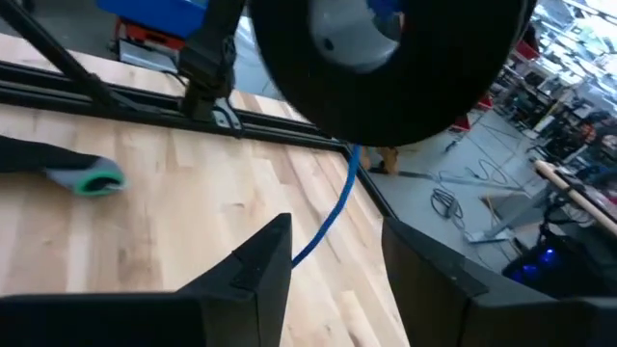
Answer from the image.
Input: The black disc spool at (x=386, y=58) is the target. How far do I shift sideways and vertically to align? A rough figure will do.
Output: right by 1 centimeter, up by 6 centimeters
